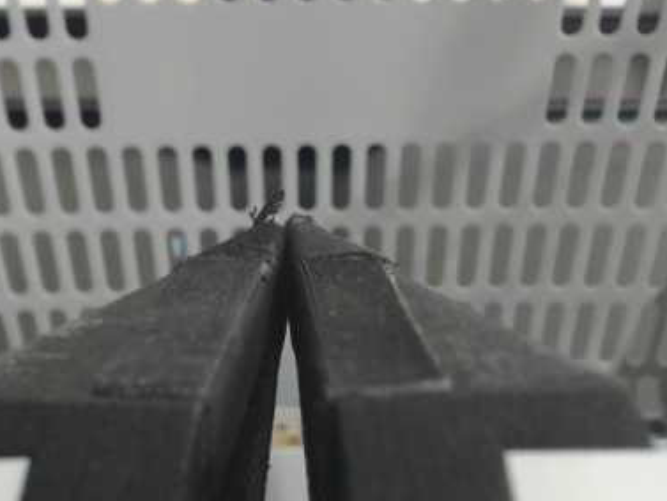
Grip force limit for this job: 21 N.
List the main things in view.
black gripper fingers, grey slotted plastic panel
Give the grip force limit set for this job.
21 N
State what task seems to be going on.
The gripper seems to be working at a slotted plastic panel with its jaws nearly closed, but the exact task isn't clear.
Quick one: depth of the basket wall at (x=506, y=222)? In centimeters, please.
About 54.1 cm.
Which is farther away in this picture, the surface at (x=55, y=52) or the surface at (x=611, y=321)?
The surface at (x=611, y=321).
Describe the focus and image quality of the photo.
soft, slightly blurry, low resolution
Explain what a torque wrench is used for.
It tightens a bolt or nut to a chosen torque so that it is neither too loose nor too tight.
